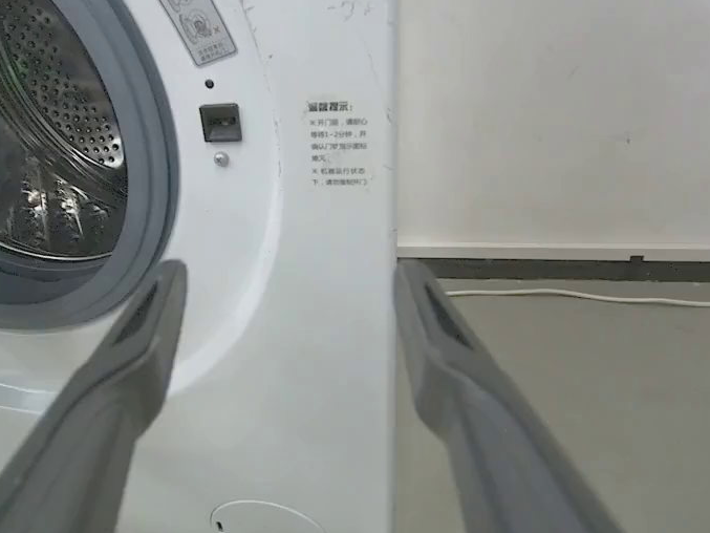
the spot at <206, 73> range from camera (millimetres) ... 267
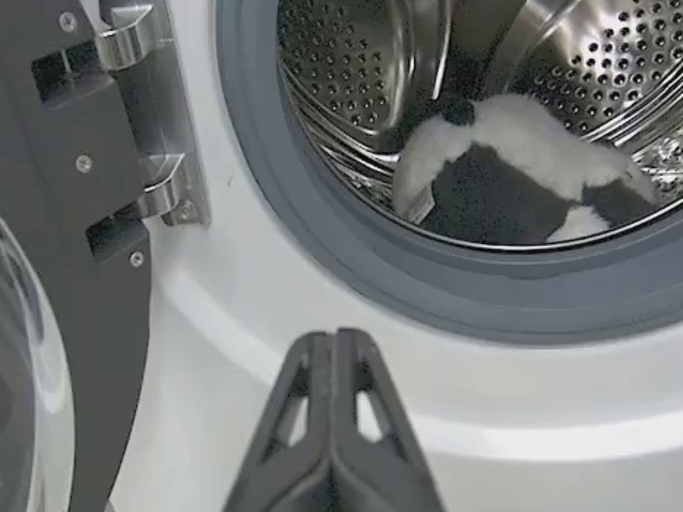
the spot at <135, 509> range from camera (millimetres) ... 515
